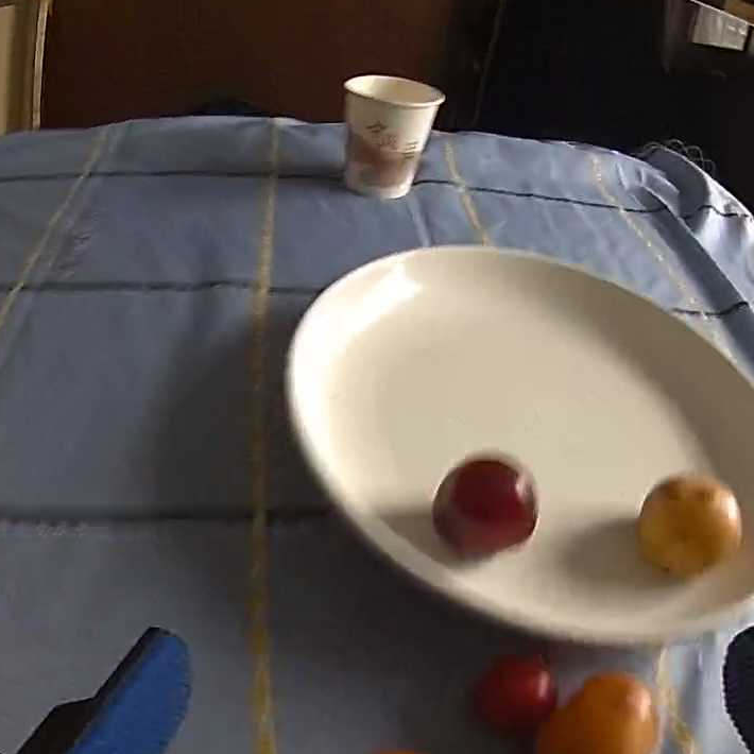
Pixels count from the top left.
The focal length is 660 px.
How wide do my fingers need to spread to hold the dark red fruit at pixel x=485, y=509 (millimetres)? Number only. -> 39
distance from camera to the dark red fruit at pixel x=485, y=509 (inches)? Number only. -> 9.3
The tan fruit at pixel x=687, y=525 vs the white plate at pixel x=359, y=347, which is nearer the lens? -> tan fruit
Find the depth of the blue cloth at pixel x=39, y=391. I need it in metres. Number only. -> 0.271
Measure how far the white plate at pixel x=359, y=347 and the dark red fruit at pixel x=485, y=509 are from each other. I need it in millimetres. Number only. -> 121
